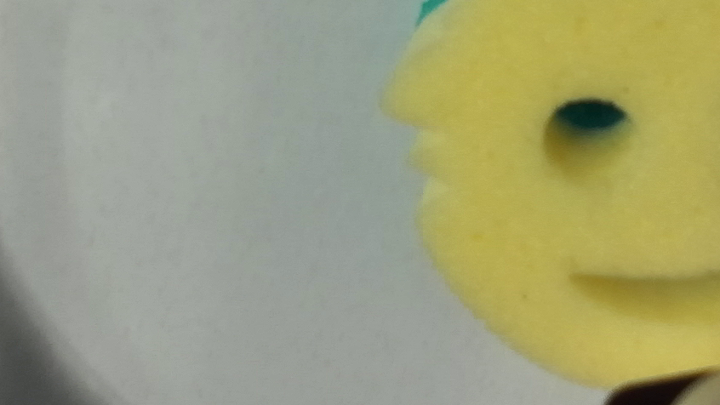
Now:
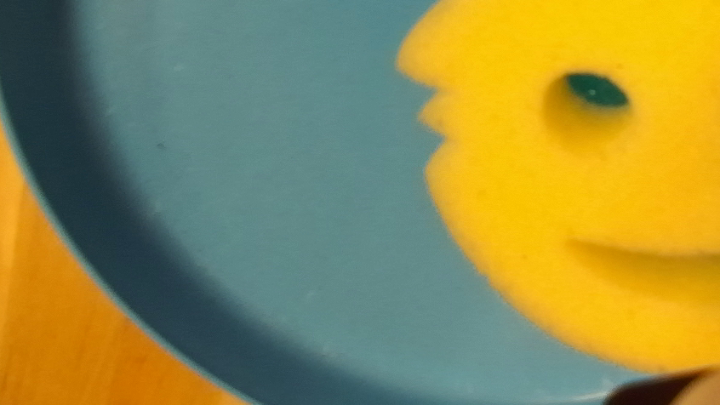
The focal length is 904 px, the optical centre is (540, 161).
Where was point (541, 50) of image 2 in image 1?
moved
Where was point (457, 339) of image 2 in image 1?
out of view
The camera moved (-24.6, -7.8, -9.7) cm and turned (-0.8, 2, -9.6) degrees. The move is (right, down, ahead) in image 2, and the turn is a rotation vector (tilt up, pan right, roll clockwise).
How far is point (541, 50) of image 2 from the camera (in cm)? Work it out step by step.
Match in image 1: it moved, so can't triangulate
Depth by eye ≈ 15.4 cm
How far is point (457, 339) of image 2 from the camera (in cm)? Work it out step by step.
Match in image 1: out of view, so can't triangulate
Depth by eye ≈ 28.7 cm
